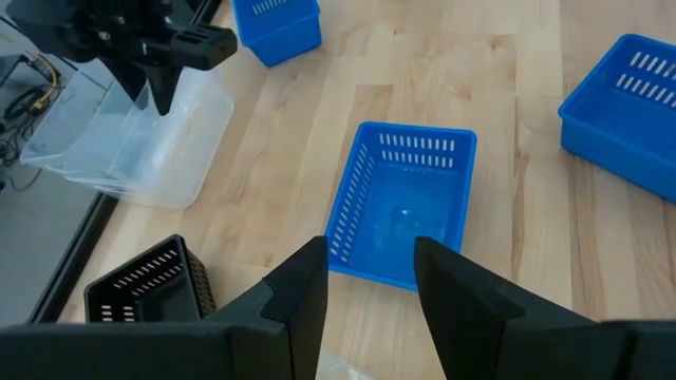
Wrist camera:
**Question:** What's the distance from my viewpoint to point (246,284)?
a. 69.8 centimetres
b. 18.7 centimetres
c. 36.2 centimetres
**Answer:** c

**Question:** distance camera point (44,300)
a. 82.7 centimetres
b. 40.0 centimetres
**Answer:** b

**Question:** How far do you reckon the blue basket seen at (407,206) is from point (53,252)?
a. 199.7 centimetres
b. 289.1 centimetres
**Answer:** a

**Question:** I'd like the distance from the camera to the blue basket seen at (407,206).
a. 20.0 centimetres
b. 11.4 centimetres
c. 35.2 centimetres
**Answer:** c

**Question:** How far off is point (263,192) from point (102,150)?
a. 21.4 centimetres
b. 40.8 centimetres
**Answer:** a

**Question:** Estimate the camera's range to point (263,192).
a. 40.7 centimetres
b. 27.3 centimetres
**Answer:** a

